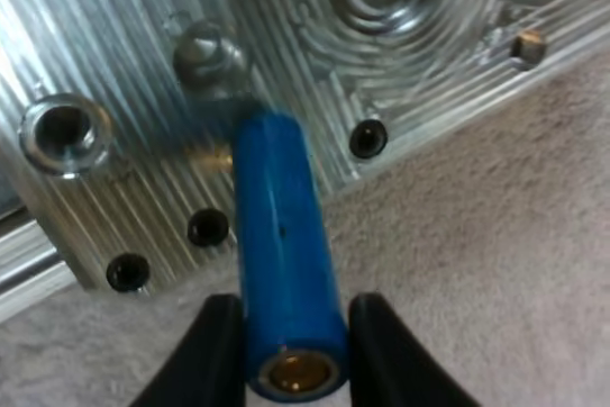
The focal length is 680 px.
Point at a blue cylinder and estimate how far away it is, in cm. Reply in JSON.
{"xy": [297, 333], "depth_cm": 9.8}
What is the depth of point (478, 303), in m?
0.27
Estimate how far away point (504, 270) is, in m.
0.27
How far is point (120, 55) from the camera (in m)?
0.15
